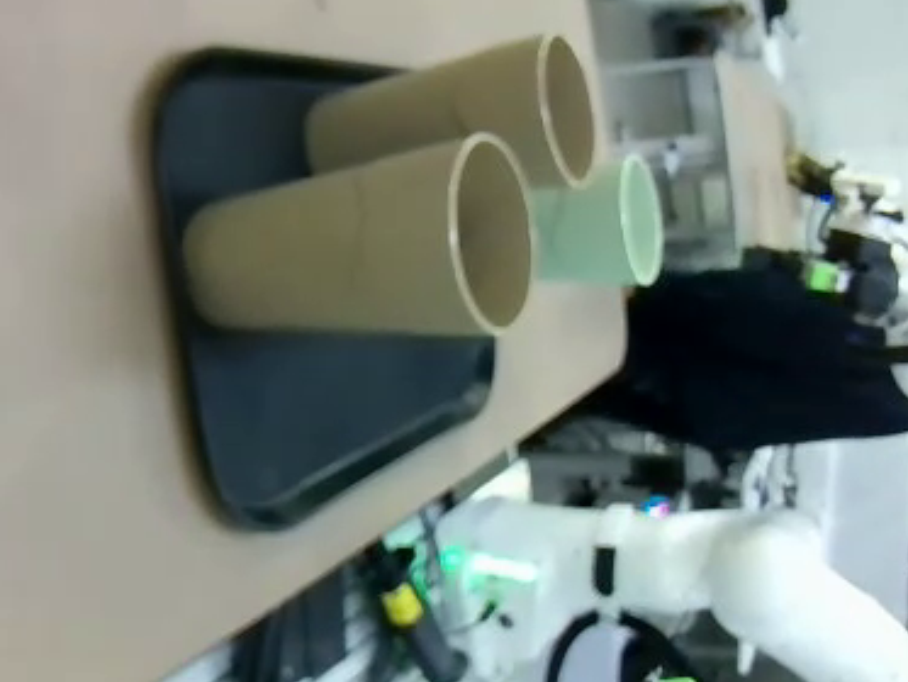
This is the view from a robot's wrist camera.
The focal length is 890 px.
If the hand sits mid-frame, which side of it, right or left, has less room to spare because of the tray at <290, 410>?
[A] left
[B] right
A

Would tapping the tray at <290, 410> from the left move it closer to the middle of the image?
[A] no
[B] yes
B

